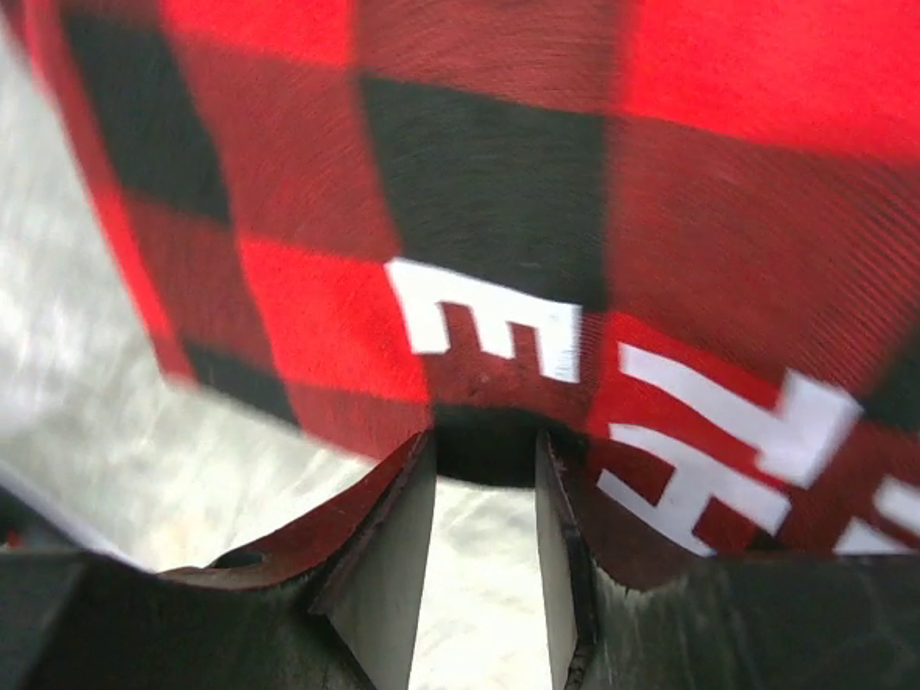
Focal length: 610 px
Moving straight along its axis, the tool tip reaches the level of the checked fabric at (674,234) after 0.005 m.
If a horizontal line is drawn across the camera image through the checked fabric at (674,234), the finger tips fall below it.
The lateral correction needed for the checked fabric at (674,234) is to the right.
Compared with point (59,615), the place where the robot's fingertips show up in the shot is higher.
